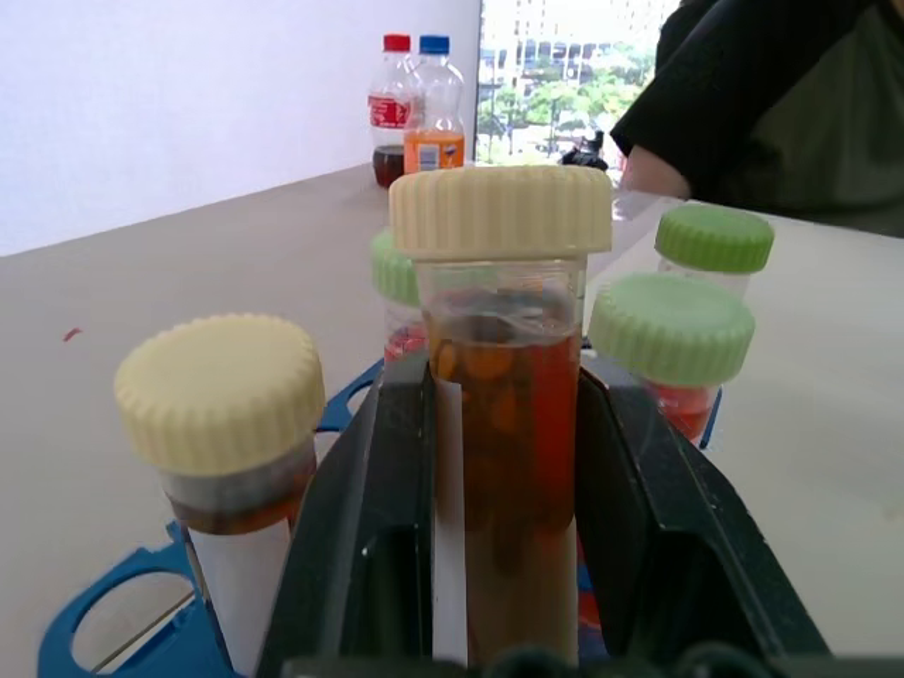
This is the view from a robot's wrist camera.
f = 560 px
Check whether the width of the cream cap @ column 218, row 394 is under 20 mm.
No
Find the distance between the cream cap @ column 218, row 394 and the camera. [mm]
89 mm
